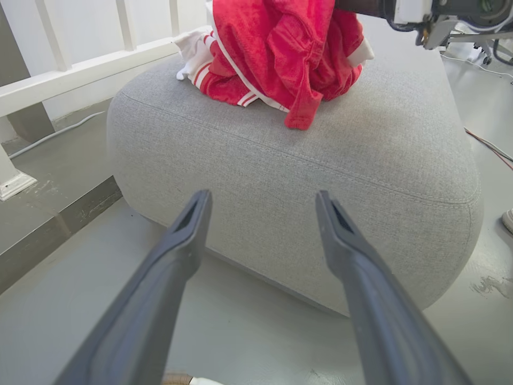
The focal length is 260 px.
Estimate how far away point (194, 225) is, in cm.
8.8
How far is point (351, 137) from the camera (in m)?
0.305
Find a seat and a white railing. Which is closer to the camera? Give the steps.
Seat: at (313, 161), depth ≈ 29.7 cm
White railing: at (73, 69), depth ≈ 57.6 cm
Comparison: 29.7 < 57.6
Answer: seat
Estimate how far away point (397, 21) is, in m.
0.218
